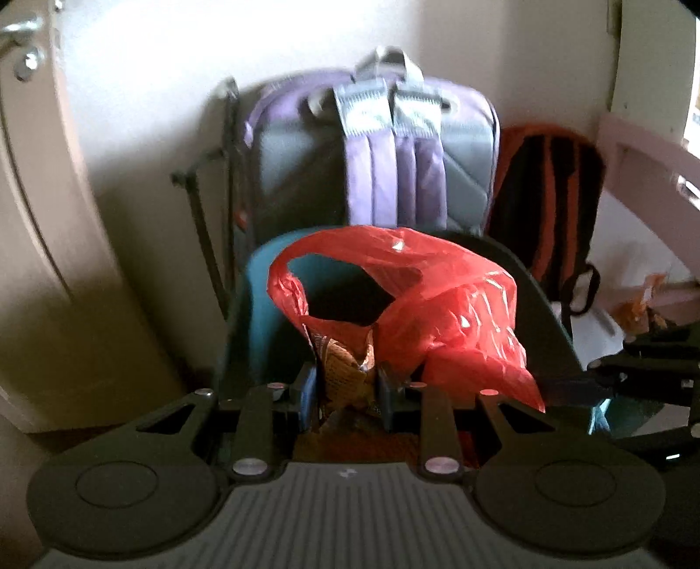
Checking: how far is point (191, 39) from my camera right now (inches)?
13.5 inches
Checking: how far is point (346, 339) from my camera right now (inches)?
6.1 inches
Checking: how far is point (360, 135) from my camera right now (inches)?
11.1 inches
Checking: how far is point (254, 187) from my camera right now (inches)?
12.7 inches
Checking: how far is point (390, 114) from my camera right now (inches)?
11.0 inches
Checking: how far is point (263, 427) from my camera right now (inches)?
3.0 inches
